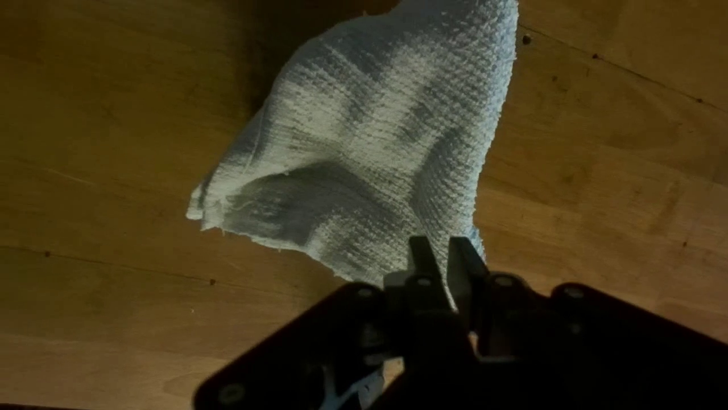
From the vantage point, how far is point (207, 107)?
1.145 feet

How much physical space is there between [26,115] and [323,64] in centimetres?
26.2

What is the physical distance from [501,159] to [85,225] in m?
0.385

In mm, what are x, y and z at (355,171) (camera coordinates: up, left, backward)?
(22, 6, -255)

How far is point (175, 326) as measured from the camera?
392 mm

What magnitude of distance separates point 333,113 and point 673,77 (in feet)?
1.338

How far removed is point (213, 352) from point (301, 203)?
24.7 centimetres

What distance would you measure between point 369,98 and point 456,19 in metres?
0.057

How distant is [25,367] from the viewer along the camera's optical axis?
0.373 metres

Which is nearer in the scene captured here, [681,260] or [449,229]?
[449,229]

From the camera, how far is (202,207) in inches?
9.13

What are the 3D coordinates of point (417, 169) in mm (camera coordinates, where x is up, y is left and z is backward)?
(22, -30, -242)

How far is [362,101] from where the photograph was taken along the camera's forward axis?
0.224m

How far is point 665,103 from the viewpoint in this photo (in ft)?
1.460

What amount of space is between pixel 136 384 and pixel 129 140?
0.232 metres

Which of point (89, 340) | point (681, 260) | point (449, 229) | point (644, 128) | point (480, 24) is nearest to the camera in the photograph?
point (480, 24)

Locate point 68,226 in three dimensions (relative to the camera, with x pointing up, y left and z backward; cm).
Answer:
(-1.7, 24.9, -35.0)

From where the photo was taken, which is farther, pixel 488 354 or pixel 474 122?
pixel 474 122

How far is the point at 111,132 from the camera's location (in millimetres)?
339

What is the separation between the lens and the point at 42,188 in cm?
33.9

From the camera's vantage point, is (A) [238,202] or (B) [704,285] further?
(B) [704,285]

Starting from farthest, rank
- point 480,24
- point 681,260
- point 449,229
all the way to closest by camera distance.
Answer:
point 681,260 → point 449,229 → point 480,24

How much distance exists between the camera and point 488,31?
203mm
